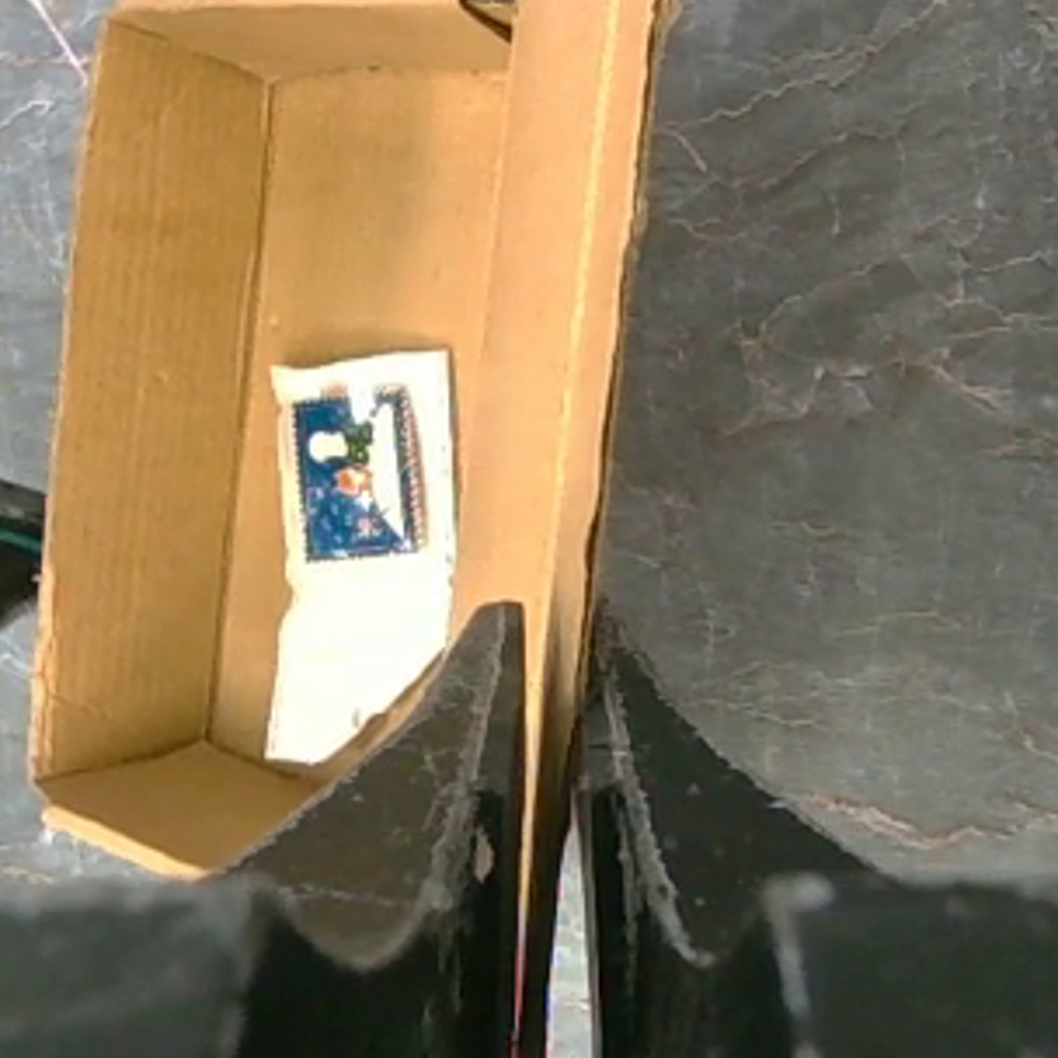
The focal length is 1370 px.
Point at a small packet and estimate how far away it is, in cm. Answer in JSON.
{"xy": [367, 426], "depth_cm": 30.6}
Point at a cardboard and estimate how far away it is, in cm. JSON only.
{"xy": [335, 172], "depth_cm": 31.1}
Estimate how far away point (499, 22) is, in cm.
25.7
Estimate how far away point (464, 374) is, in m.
0.297
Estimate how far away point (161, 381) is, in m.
0.307
